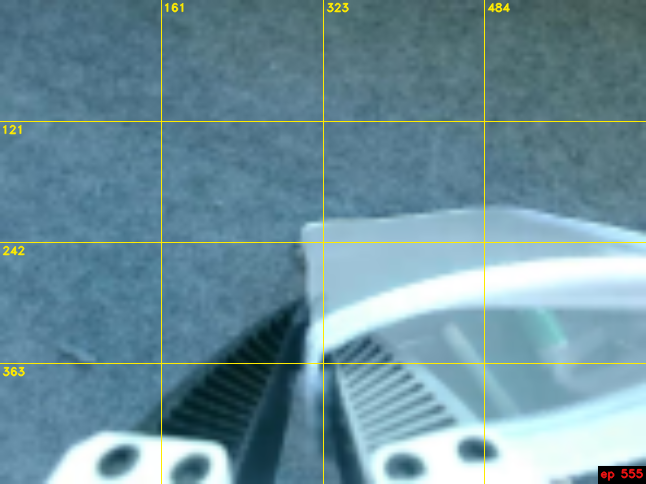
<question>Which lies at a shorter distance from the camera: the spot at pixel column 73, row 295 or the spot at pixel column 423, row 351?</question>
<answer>The spot at pixel column 423, row 351</answer>
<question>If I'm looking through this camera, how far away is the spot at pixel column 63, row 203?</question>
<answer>32.5cm</answer>
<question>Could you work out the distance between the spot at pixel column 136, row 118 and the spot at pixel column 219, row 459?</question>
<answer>31.7cm</answer>
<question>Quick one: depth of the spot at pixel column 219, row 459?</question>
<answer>7.2cm</answer>
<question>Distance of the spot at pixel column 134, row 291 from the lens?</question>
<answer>30.6cm</answer>
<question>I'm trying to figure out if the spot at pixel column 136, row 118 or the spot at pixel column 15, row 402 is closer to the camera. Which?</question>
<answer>The spot at pixel column 15, row 402</answer>
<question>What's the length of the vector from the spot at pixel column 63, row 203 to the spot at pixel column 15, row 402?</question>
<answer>13.5cm</answer>
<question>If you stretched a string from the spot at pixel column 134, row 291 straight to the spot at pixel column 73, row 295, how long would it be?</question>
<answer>4.2cm</answer>
